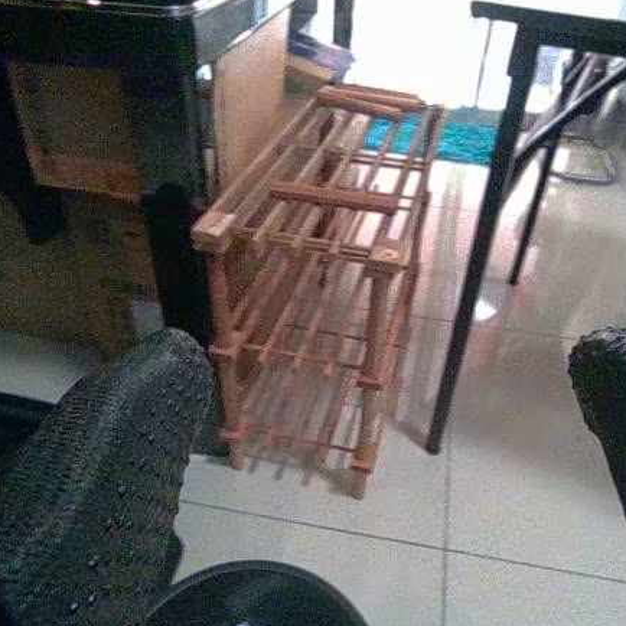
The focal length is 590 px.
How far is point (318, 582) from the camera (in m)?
0.549
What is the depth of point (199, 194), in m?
0.687
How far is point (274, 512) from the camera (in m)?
0.890
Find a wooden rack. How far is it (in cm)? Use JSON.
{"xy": [309, 241], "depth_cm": 67.2}
